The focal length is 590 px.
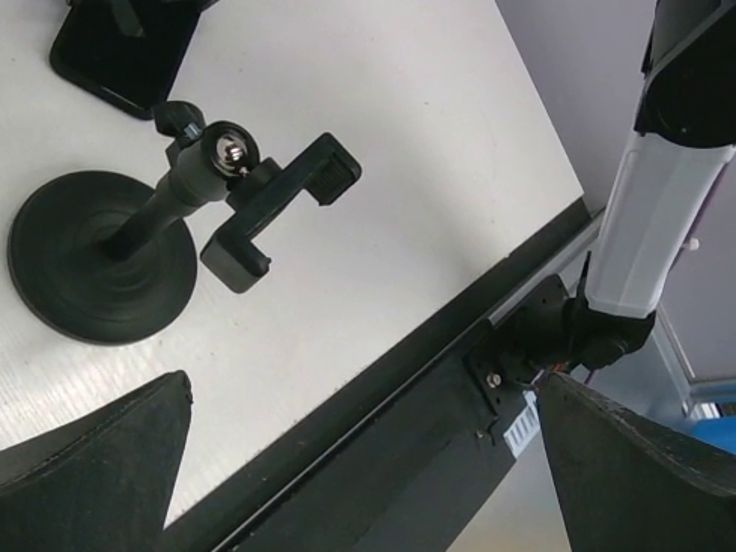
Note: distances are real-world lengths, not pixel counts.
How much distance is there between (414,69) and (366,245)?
0.709ft

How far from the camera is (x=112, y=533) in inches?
4.00

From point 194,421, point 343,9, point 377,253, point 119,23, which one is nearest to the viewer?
point 194,421

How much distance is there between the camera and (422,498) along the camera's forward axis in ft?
1.584

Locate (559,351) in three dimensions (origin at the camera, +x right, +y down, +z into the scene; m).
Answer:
(0.181, 0.072, 0.554)

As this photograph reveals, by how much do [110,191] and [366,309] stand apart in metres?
0.219

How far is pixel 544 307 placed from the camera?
598 mm

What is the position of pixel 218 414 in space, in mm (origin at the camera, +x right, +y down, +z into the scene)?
(-101, 94, 397)

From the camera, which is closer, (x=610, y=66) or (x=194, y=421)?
(x=194, y=421)

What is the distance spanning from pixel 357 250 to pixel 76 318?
0.237 m

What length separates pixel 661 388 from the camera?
0.794 m

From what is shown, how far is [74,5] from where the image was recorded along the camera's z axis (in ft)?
1.297

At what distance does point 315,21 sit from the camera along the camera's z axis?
21.46 inches

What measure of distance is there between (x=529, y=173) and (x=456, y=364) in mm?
283

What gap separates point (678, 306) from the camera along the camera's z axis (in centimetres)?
81.9

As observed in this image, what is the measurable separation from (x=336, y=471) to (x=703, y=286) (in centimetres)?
60.2

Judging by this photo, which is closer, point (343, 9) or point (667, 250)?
point (667, 250)

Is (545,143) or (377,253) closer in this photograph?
(377,253)

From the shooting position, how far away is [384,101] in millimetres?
578

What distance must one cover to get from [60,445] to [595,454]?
9.4cm

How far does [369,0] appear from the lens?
23.69 inches

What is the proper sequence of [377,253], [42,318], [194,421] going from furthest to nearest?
[377,253] > [194,421] > [42,318]

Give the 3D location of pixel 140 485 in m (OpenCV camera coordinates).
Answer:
(-0.045, 0.041, 0.114)
